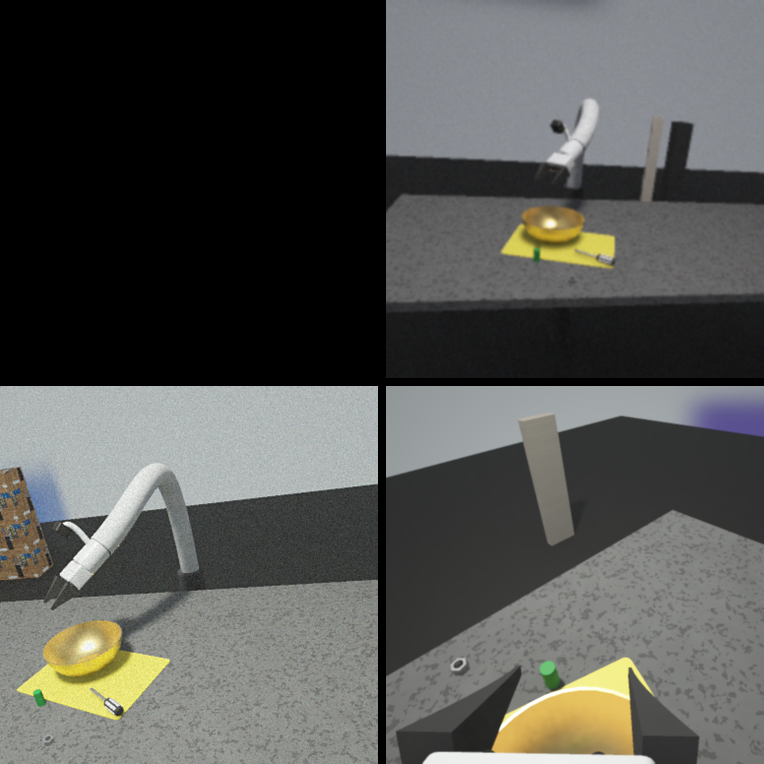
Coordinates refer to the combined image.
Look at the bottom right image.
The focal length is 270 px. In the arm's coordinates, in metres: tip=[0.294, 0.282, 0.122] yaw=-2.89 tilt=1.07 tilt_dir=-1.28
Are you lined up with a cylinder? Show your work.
Cylinder: at (550, 674)
Spot straight below the gripper: (599, 763)
Offset right in the image ≈ -0.061 m
Offset up in the image ≈ 0.084 m
Image right, in the arm's axes = (cos(yaw), sin(yaw)) = (cos(-2.89), sin(-2.89)) = (-0.969, -0.249)
Image up, in the arm's axes = (-sin(yaw), cos(yaw)) = (0.249, -0.969)
Move = offset right × image right + offset up × image up = -0.061 × (-0.969, -0.249) + 0.084 × (0.249, -0.969) = (0.080, -0.066) m
Target = tip + move = (0.294, 0.282) + (0.080, -0.066) = (0.374, 0.216) m
Distance to move = √(0.080² + (-0.066)²) = 0.104 m
Lined up (within 0.02 m)? 0.104 ≥ 0.02, so no
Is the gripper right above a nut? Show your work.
Nut: at (458, 663)
Spot straight below the gripper: (599, 763)
Offset right in the image ≈ -0.204 m
Offset up in the image ≈ 0.118 m
Image right, in the arm's axes = (cos(yaw), sin(yaw)) = (cos(-2.89), sin(-2.89)) = (-0.969, -0.249)
Image up, in the arm's axes = (-sin(yaw), cos(yaw)) = (0.249, -0.969)
Move = offset right × image right + offset up × image up = -0.204 × (-0.969, -0.249) + 0.118 × (0.249, -0.969) = (0.227, -0.064) m
Target = tip + move = (0.294, 0.282) + (0.227, -0.064) = (0.521, 0.218) m
Distance to move = √(0.227² + (-0.064)²) = 0.236 m
Lined up (within 0.02 m)? 0.236 ≥ 0.02, so no
